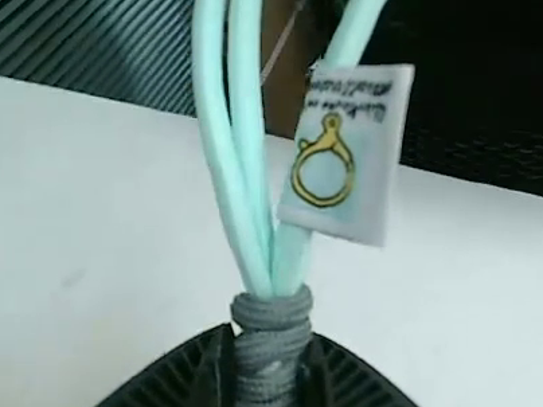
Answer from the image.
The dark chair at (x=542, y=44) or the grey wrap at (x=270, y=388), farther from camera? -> the dark chair
